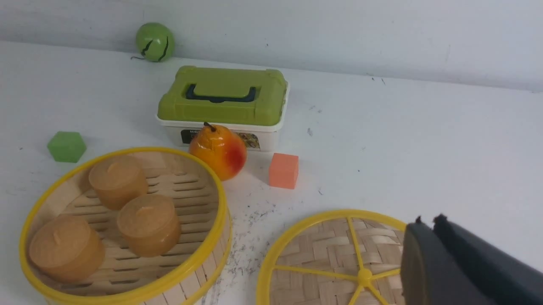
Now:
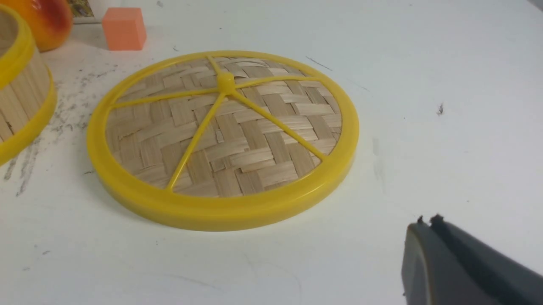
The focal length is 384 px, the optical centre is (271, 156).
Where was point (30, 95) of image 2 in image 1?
[220, 250]
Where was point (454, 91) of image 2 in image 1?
out of view
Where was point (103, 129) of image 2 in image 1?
[268, 291]
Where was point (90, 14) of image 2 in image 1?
[257, 147]
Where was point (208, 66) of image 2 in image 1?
[348, 236]
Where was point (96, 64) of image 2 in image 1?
[260, 201]
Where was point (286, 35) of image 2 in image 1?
[418, 190]
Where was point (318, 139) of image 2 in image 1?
out of view
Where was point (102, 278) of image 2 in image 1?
out of view
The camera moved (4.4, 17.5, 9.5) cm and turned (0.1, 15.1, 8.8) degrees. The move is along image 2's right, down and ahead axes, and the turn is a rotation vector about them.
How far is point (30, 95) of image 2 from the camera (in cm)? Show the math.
Same point in image 1: (220, 250)
Lens distortion: small
Corrected for the turn = (220, 250) rotated by (-0.1, -15.1, -8.8) degrees = (128, 272)
Disparity in y = 272 - 95 = 177 px
Pixels from centre = 272 - 156 = 116 px
Depth = (focal length · move down - pixels from centre · move ahead) / disparity = (384 · 17.5 - 116 · 9.5) / 177 = (6720 - 1102) / 177 = 5618 / 177 = 31.7 cm
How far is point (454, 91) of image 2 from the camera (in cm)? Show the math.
Same point in image 1: out of view, so can't triangulate
Depth ≈ 38.3 cm
